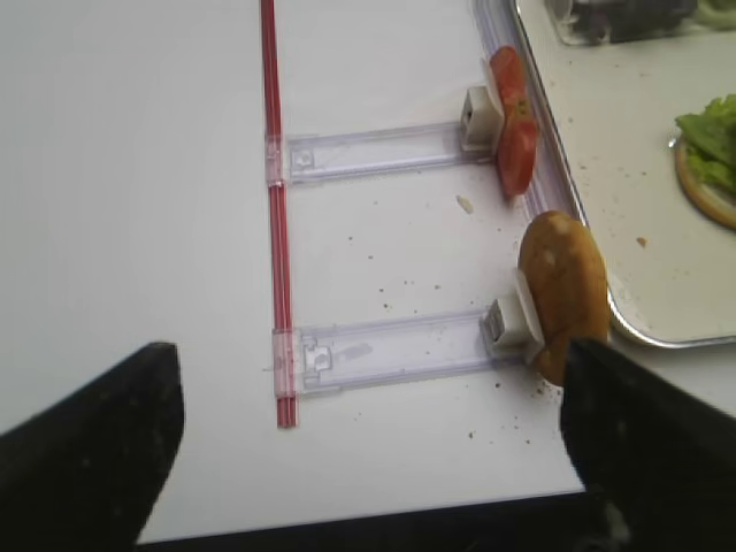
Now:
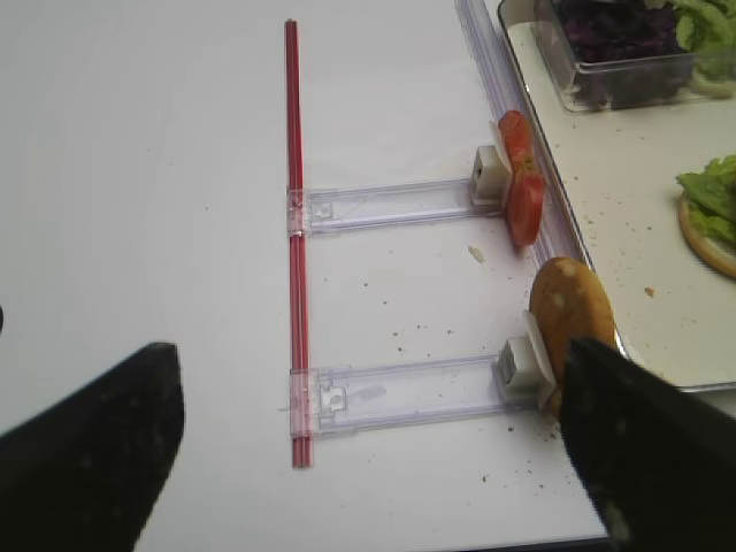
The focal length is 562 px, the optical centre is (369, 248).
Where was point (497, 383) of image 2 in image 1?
[484, 339]
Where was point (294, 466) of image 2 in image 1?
[280, 426]
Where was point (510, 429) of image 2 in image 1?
[496, 385]
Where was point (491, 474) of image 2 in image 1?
[477, 430]
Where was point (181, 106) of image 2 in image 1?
[145, 41]
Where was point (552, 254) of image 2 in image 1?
[544, 205]
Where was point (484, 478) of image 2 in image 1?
[471, 435]
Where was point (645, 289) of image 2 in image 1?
[638, 239]
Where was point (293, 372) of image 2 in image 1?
[276, 331]
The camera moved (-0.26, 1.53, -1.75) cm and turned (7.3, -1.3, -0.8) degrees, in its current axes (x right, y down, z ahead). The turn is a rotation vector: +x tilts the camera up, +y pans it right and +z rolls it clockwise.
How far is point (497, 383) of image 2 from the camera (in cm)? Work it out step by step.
Match in image 1: (484, 339)
Lens distortion: small
Corrected for the turn = (484, 339) rotated by (-7.3, 1.3, 0.8) degrees = (499, 417)
Parallax in y = 417 − 383 = 34 px
Pixels from centre = 417 − 248 = 169 px
Depth = (focal length × move down − pixels from centre × move ahead) ÷ parallax = (562 × 1.53 − 169 × (-1.75)) ÷ 34 = (859.86 − (-295.75)) ÷ 34 = 1155.61 ÷ 34 = 34.0 cm
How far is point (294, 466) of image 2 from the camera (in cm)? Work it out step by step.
Match in image 1: (280, 426)
Lens distortion: small
Corrected for the turn = (280, 426) rotated by (-7.3, 1.3, 0.8) degrees = (286, 507)
Parallax in y = 507 − 466 = 41 px
Pixels from centre = 507 − 248 = 259 px
Depth = (focal length × move down − pixels from centre × move ahead) ÷ parallax = (562 × 1.53 − 259 × (-1.75)) ÷ 41 = (859.86 − (-453.25)) ÷ 41 = 1313.11 ÷ 41 = 32.0 cm
